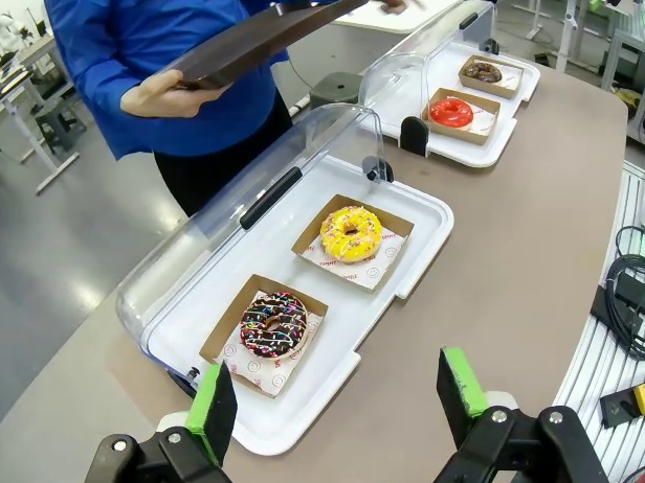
Please determine how far apart the spot at pixel <320, 135> and the spot at pixel <490, 59> are. Use millimetres.
Answer:
662
Looking at this photo, what's the depth of the spot at pixel <121, 166>? Use millimetres.
Answer:
2402
Please report the distance between the lens and the spot at pixel <471, 261>. Use millimetres.
Answer:
540
which one is more distant the spot at pixel <320, 135> or the spot at pixel <563, 86>
Answer:
spot at pixel <563, 86>
